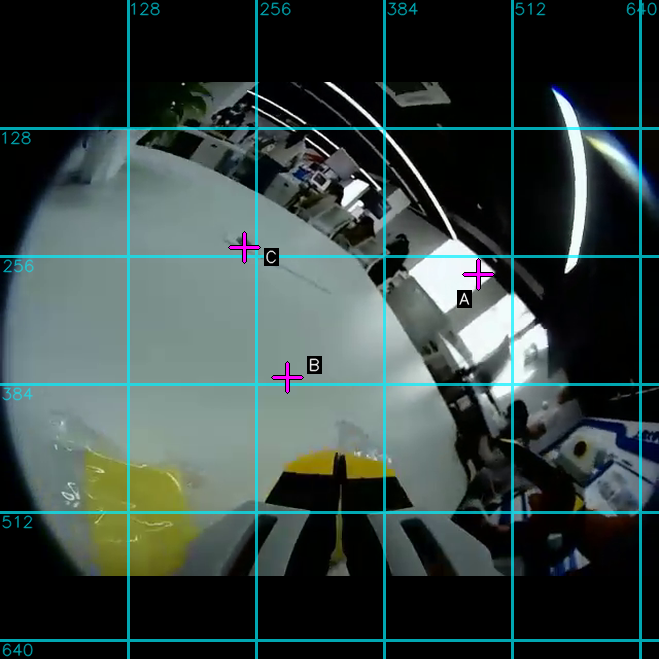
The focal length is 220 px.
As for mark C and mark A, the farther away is mark A.
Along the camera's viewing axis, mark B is 0.26 m out.
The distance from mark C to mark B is 0.29 m.
